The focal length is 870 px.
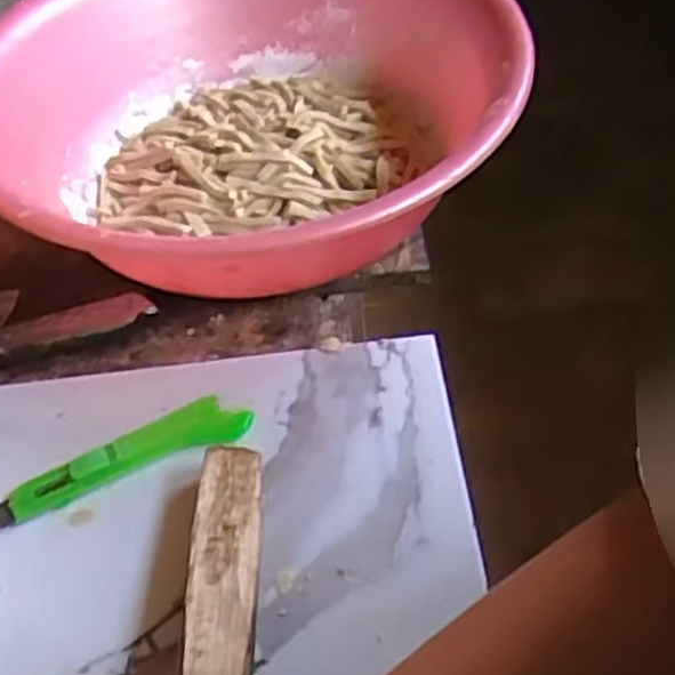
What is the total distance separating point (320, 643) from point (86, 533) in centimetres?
15.1

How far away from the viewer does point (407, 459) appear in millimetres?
512

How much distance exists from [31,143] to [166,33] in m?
0.18

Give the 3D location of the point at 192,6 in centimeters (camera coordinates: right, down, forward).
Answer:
(-12.7, -29.0, 75.2)

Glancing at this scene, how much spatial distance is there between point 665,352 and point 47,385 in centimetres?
160.7

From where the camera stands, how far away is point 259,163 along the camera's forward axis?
0.65m

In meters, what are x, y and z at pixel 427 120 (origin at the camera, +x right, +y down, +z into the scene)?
(0.077, -0.185, 0.731)

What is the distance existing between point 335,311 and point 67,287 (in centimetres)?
19.3

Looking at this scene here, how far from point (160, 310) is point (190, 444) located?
0.12 metres

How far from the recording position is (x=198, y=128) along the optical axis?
70.6 centimetres

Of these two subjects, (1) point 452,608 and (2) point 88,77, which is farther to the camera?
(2) point 88,77

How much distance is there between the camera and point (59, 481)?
50.8 cm

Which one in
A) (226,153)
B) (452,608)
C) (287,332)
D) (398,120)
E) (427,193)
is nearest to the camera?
(452,608)

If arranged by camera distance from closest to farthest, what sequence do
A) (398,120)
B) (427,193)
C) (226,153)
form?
(427,193)
(226,153)
(398,120)

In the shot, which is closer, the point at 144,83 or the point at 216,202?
the point at 216,202

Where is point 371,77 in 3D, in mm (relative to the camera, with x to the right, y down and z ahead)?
(30, -229, 754)

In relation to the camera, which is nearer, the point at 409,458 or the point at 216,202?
the point at 409,458

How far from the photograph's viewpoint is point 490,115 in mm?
548

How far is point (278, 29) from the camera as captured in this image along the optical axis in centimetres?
79.1

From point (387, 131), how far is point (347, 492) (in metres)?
0.33

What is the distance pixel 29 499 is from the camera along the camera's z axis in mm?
504

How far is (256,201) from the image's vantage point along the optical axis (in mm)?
637

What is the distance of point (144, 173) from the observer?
68.7cm
